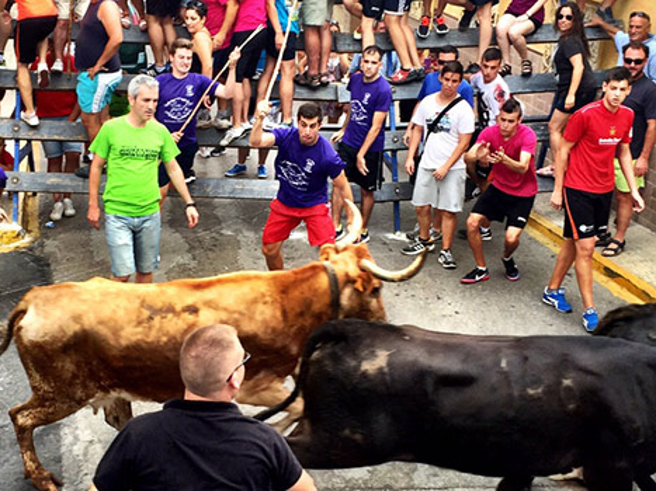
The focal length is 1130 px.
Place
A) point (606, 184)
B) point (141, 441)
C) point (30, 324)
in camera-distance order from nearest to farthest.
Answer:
point (141, 441)
point (30, 324)
point (606, 184)

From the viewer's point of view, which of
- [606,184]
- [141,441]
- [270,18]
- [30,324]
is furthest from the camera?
[270,18]

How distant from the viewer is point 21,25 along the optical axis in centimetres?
1054

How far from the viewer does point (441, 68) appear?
36.1 ft

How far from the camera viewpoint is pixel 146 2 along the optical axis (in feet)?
36.0

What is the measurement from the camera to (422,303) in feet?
31.5

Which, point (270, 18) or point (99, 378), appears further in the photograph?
point (270, 18)

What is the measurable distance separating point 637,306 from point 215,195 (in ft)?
16.7

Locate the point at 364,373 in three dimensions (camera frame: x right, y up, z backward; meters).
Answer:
(0.18, -0.64, -5.66)

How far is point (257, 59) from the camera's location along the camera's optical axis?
11059mm

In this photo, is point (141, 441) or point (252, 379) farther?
point (252, 379)

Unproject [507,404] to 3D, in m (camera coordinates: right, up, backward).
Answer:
(0.89, -0.79, -5.62)

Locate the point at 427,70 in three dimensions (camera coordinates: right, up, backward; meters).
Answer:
(1.06, 1.86, -12.07)

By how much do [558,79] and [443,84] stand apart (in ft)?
5.91

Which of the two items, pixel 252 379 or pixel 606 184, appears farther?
pixel 606 184

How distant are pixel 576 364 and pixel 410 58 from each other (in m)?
6.52

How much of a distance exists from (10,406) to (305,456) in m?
2.59

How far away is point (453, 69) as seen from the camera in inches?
402

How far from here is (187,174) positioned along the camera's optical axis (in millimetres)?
10711

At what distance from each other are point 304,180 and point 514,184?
2073mm

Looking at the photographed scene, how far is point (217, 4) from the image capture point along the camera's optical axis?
1115 centimetres

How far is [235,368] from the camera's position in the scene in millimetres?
4017

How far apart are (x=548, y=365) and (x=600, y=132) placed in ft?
12.8
